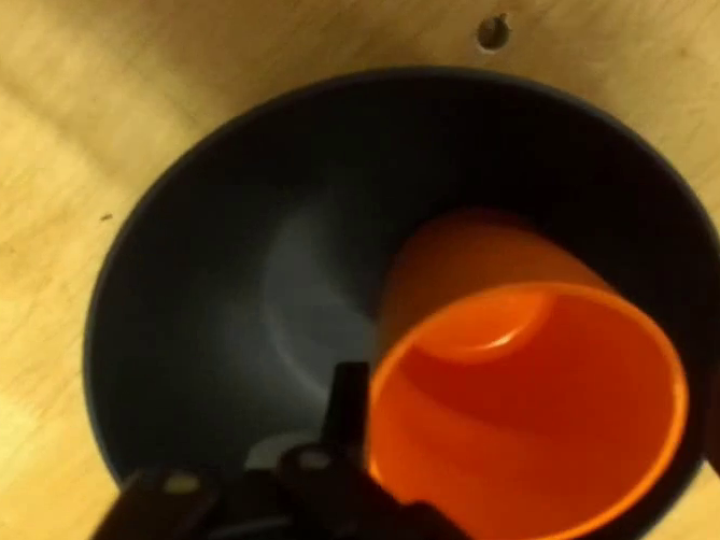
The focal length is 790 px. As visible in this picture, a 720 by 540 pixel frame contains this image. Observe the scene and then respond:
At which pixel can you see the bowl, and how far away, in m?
(193,282), 0.234 m

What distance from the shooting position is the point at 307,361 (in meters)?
0.274

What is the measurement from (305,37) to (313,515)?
0.163m

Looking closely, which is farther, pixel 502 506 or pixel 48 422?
pixel 48 422

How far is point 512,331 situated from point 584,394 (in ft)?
0.151

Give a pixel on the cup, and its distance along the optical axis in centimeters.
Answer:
(483, 250), 19.9 centimeters

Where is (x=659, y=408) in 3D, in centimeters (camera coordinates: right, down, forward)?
(7.2, 3.3, 18.4)

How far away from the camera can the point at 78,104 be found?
243 millimetres

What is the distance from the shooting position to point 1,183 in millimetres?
253

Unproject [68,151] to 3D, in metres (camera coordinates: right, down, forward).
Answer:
(-0.089, -0.036, 0.249)

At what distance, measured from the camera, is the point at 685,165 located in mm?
249

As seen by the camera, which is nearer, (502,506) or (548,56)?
(502,506)

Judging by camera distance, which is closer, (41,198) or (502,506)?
(502,506)

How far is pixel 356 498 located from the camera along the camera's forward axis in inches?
4.19

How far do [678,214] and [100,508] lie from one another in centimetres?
24.0

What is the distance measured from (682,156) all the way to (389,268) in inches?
3.92

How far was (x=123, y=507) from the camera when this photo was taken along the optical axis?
107 mm

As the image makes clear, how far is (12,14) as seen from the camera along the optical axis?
9.17 inches

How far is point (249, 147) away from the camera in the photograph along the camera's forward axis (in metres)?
0.197
